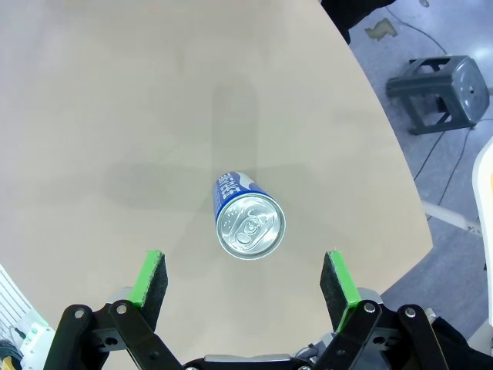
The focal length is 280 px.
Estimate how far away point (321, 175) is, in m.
0.342
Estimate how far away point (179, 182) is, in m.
0.320
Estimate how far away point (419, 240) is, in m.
0.388
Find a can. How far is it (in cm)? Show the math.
Pixel: (250, 220)
Opposite edges: (220, 240), (266, 193)
Size in the image = √((266 - 220)² + (240 - 193)²) = 66 px
True size ≈ 5.0 cm
Distance = focal length · true size / size in the image = 280 · 5.0 / 66 = 21.2 cm
